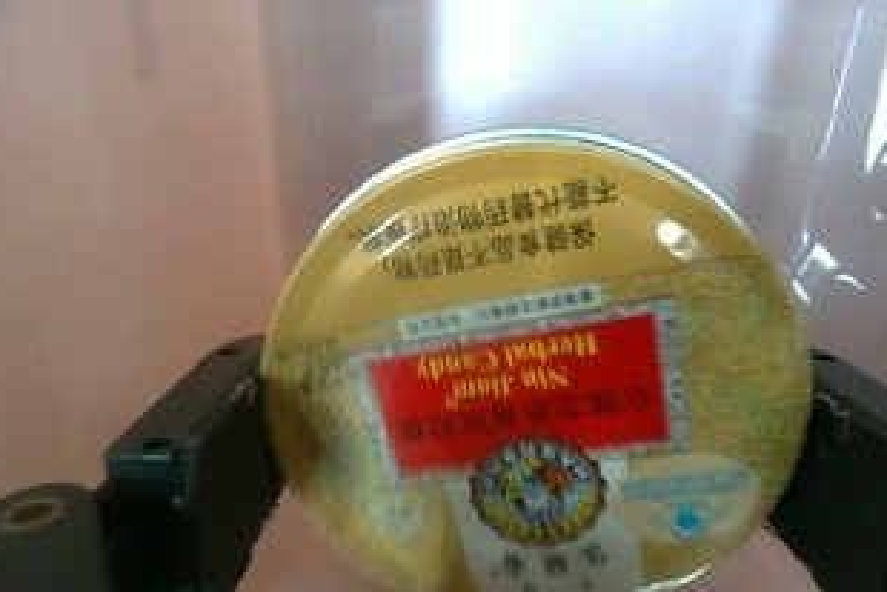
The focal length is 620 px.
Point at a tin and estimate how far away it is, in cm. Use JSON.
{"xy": [539, 353], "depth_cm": 7.6}
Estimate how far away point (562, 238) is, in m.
0.07
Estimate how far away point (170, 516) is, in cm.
6.7
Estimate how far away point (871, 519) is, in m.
0.07
